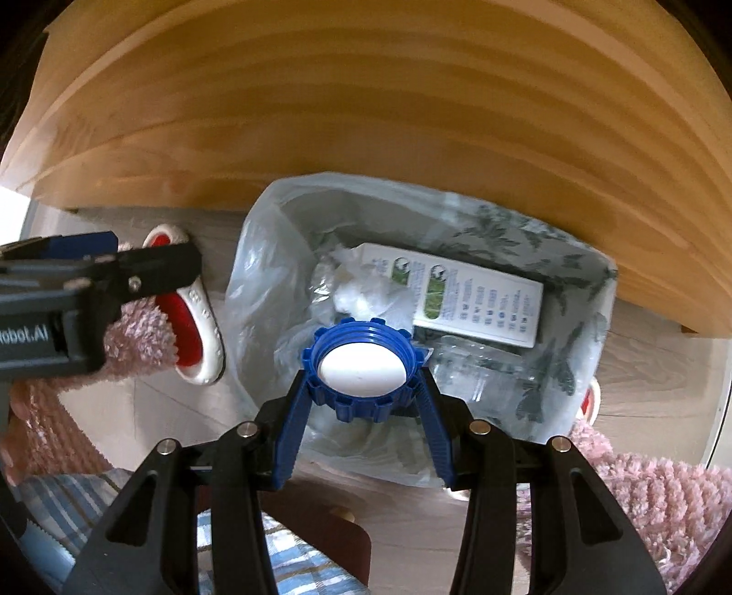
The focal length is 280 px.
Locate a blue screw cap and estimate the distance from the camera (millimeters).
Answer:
(361,368), 126 millimeters

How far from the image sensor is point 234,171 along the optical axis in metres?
0.199

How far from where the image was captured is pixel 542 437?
17.3cm

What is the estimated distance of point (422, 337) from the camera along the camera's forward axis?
0.889ft

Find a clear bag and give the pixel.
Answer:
(256, 274)

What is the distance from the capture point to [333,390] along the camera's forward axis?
4.17 inches

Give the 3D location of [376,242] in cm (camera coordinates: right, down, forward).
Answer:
(1.3, -6.2, 28.5)

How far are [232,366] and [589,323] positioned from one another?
0.270 meters

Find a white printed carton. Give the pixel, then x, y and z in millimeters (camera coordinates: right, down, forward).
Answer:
(476, 298), at (110, -5, 262)

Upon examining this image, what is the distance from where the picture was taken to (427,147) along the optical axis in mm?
129

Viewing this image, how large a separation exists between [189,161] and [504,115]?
9.08 inches

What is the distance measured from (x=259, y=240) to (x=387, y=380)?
0.127 metres

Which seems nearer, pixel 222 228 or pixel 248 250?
pixel 248 250

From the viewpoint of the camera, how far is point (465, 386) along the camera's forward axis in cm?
26.5

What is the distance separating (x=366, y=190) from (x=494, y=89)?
11.2 centimetres

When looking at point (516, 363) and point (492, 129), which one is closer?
point (492, 129)

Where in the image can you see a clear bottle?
[476, 366]

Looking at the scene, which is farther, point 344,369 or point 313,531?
point 313,531

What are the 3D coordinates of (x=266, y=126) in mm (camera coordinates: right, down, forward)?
(-56, -101, 132)

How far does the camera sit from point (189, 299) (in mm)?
346

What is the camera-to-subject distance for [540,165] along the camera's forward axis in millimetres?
111
